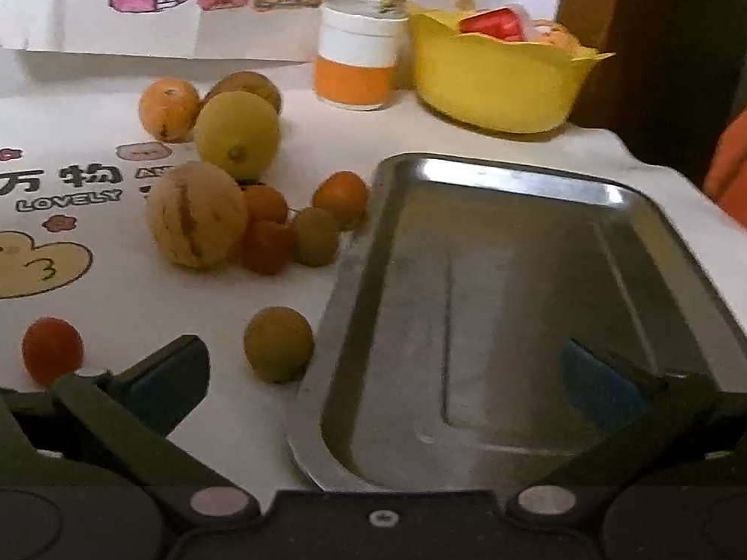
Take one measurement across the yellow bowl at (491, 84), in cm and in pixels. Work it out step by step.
Real size ≈ 16.5 cm
Edges: (414, 51), (575, 99)
Size in the image = √((575 − 414)² + (99 − 51)²) = 168 px
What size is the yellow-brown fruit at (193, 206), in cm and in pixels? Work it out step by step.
Real size ≈ 4.8 cm
Edges: (175, 169), (221, 263)
Size in the image = √((221 − 175)² + (263 − 169)²) = 105 px
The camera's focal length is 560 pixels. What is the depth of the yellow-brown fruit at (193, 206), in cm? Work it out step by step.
Distance = focal length × real size ÷ size in the image = 560 × 4.8 ÷ 105 = 25.6 cm
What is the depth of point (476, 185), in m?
0.404
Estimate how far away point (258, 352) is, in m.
0.195
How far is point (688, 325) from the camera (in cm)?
26.3
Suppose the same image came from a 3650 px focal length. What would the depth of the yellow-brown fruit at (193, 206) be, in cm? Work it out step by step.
Distance = focal length × real size ÷ size in the image = 3650 × 4.8 ÷ 105 = 166.9 cm
